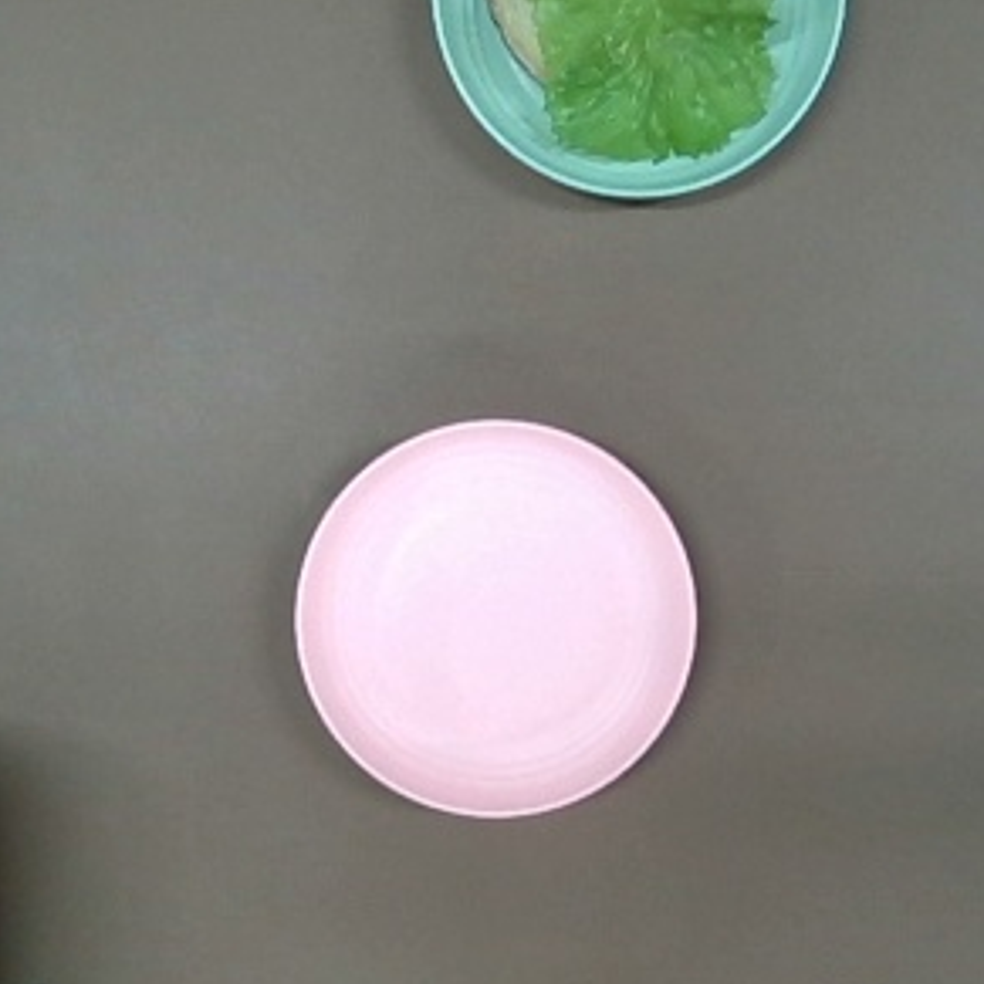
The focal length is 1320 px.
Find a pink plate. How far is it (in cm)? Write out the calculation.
Position in the image: (495, 617)
Opposite edges: (295, 618), (698, 618)
Size in pixels = 698 - 295 = 403 px
Real size ≈ 20.3 cm
Depth = focal length · real size / size in pixels = 1320 · 20.3 / 403 = 66.5 cm
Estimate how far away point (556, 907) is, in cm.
69.6
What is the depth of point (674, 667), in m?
0.666
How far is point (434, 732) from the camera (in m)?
0.678
